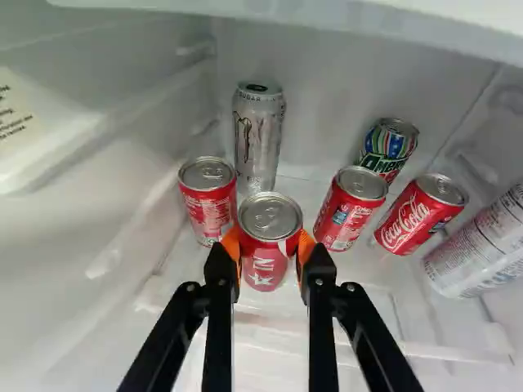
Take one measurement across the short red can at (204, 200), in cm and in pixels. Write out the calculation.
Real size ≈ 5.3 cm
Edges: (185, 207), (235, 191)
Size in pixels = √((235 - 185)² + (207 - 191)²) = 52 px
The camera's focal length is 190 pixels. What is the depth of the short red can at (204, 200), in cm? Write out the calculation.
Distance from the camera = focal length · real size / size in pixels = 190 · 5.3 / 52 = 19.4 cm
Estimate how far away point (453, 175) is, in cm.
29.8
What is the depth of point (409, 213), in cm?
22.5
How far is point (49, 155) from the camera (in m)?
0.098
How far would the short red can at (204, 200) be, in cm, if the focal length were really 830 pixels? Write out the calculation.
Distance from the camera = focal length · real size / size in pixels = 830 · 5.3 / 52 = 84.6 cm
